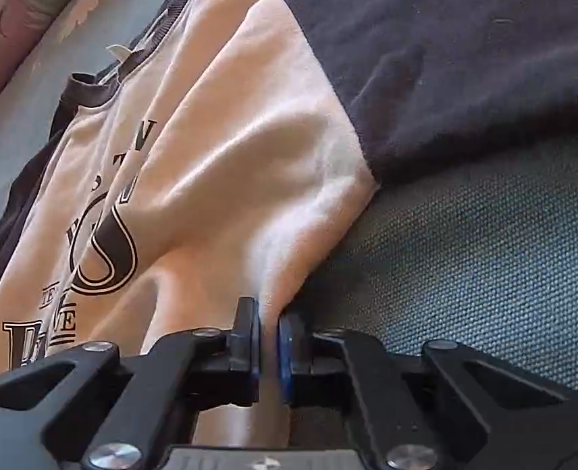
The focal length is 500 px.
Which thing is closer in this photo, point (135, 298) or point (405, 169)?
point (405, 169)

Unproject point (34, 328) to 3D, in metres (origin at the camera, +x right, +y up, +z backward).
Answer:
(-0.161, -0.062, -0.289)

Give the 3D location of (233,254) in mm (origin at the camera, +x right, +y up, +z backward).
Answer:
(-18, -7, -165)

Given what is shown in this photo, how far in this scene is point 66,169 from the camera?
0.341 m

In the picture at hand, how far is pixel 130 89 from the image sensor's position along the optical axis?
310 mm

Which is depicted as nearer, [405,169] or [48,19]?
[405,169]

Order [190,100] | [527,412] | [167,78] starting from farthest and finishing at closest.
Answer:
[167,78]
[190,100]
[527,412]

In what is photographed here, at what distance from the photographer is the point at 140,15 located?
0.406 meters

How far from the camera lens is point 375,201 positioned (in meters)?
0.155

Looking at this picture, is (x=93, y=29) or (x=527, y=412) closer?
(x=527, y=412)

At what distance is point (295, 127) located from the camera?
0.173 m

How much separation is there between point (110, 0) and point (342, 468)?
0.599 meters

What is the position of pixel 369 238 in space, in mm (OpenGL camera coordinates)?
(24, -1, -151)

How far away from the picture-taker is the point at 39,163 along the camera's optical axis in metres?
0.404

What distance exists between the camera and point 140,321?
0.177 m

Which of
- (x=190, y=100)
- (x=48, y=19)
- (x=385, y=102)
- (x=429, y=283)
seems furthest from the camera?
(x=48, y=19)

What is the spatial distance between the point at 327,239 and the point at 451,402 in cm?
8.2

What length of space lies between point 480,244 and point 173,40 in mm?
246

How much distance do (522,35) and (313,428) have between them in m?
0.127

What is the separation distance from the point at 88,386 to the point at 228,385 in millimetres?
30

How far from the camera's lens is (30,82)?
2.071 feet

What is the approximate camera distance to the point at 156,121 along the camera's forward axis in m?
0.246

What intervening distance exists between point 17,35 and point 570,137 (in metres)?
0.925
